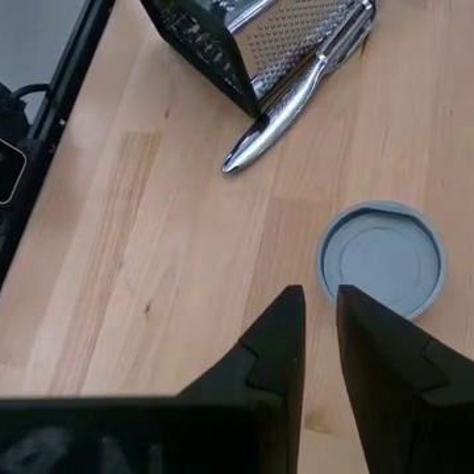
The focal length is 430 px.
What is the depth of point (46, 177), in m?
0.332
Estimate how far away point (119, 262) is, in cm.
28.9
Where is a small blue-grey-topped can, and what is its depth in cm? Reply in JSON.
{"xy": [381, 249], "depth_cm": 22.2}
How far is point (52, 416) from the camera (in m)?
0.034
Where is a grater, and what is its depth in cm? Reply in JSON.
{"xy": [246, 40], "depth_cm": 24.9}
